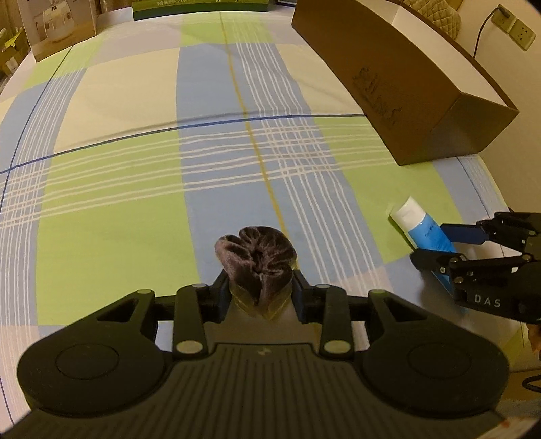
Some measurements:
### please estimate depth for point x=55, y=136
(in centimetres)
About 20.1cm

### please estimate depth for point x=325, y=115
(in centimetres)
About 26.7cm

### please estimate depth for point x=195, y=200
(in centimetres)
About 19.7cm

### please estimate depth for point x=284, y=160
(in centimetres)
About 22.8cm

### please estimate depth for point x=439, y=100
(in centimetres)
About 17.3cm

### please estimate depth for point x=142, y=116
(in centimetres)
About 22.8cm

